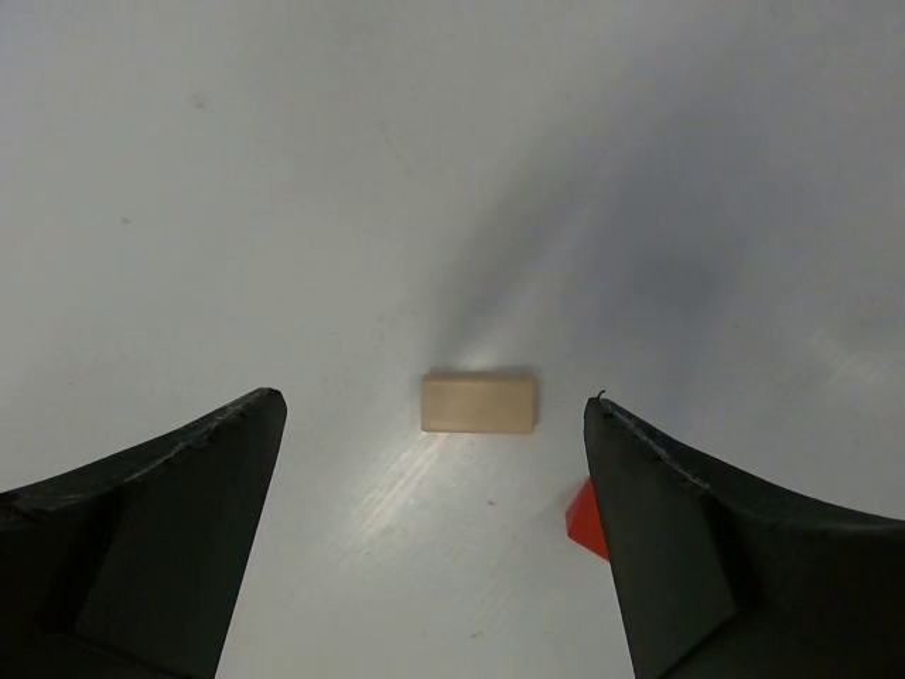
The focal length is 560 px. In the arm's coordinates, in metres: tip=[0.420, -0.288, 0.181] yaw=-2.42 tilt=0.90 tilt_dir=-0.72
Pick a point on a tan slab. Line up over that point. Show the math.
Tan slab: at (460, 402)
Going straight down, the gripper lands at: (484, 379)
Offset right in the picture: about -0.013 m
Offset up in the picture: about -0.012 m
Picture right, in the arm's axes = (cos(yaw), sin(yaw)) = (cos(-2.42), sin(-2.42)) = (-0.751, -0.661)
Picture up, in the arm's axes = (-sin(yaw), cos(yaw)) = (0.661, -0.751)
Move = offset right * picture right + offset up * picture up = -0.013 * (-0.751, -0.661) + (-0.012) * (0.661, -0.751) = (0.002, 0.018) m
New position = tip + move = (0.420, -0.288) + (0.002, 0.018) = (0.422, -0.270) m
Distance to move = sqrt(0.002^2 + 0.018^2) = 0.018 m
Lined up already (within 0.02 m)? 0.018 < 0.02, so yes
